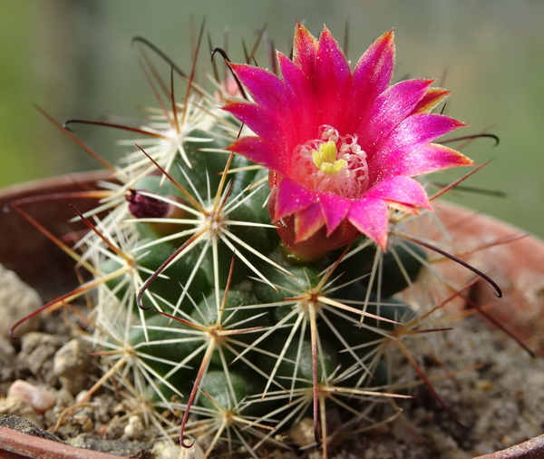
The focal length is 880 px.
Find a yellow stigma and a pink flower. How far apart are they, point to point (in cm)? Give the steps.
Yellow stigma: pixel (327, 158), depth ≈ 7.6 cm
Pink flower: pixel (341, 141), depth ≈ 8.0 cm
Gap across the image ≈ 0.2 cm
Depth gap = 8.0 − 7.6 = 0.4 cm
Distance = √(gap across the image² + depth gap²) = √(0.2² + 0.4²) = 0.4 cm
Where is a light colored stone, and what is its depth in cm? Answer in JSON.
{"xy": [73, 365], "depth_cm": 9.5}
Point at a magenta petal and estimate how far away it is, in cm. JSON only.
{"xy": [371, 79], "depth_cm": 7.6}
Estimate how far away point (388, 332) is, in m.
0.087
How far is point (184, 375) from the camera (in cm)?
8.9
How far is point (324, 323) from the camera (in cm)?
8.6
